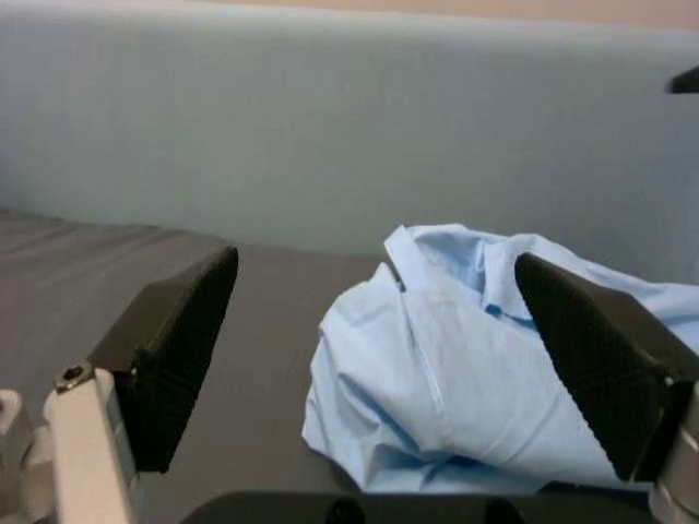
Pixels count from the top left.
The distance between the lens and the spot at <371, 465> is 28.6 cm.
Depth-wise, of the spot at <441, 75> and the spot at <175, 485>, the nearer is the spot at <175, 485>.
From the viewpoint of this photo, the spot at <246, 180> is 79.5 cm away.
